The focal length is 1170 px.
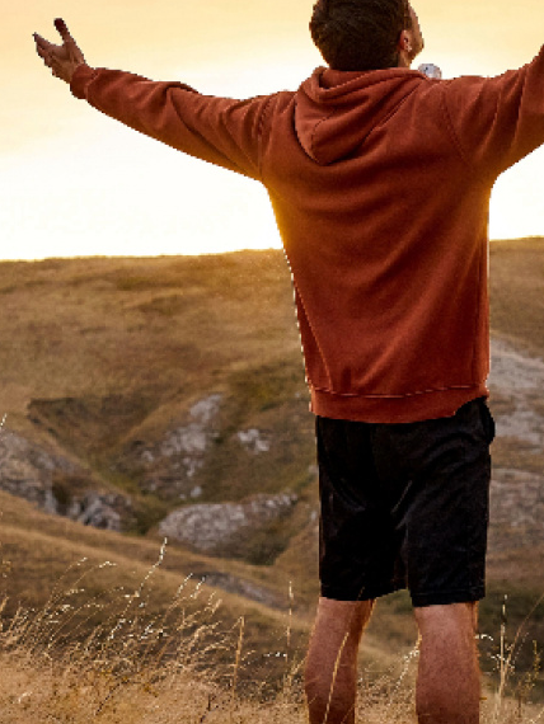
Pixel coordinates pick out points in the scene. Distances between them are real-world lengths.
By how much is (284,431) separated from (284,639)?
22.3 meters

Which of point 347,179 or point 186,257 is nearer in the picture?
point 347,179

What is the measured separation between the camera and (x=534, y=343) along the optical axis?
42.7 m

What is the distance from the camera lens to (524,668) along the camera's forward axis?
19889 millimetres

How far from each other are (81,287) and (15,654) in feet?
176

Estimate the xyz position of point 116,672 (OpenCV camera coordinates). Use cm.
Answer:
(-85, 170, 640)

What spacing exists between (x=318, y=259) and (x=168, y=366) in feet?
137

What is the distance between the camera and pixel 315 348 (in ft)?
11.9

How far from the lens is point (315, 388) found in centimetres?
363

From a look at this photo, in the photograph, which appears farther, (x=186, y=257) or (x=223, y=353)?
(x=186, y=257)

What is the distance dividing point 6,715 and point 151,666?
2.91 ft

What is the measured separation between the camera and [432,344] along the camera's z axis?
330cm

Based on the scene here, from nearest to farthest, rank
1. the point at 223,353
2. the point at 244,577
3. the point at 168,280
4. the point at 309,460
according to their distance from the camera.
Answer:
the point at 244,577 → the point at 309,460 → the point at 223,353 → the point at 168,280

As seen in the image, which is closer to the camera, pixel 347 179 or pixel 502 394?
pixel 347 179

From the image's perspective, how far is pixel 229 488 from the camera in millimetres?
34471

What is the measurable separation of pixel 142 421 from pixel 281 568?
14.7 meters

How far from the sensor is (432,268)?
3.29m

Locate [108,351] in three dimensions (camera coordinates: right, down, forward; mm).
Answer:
(-6525, -429, 47200)

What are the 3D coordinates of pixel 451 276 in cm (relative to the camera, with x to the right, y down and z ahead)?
(50, -24, 325)

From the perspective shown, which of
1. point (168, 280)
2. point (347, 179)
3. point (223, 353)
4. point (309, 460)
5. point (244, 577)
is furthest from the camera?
point (168, 280)

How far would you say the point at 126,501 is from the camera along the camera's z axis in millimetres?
33344

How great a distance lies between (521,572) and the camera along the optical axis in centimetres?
2535

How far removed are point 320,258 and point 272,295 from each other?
5150 centimetres
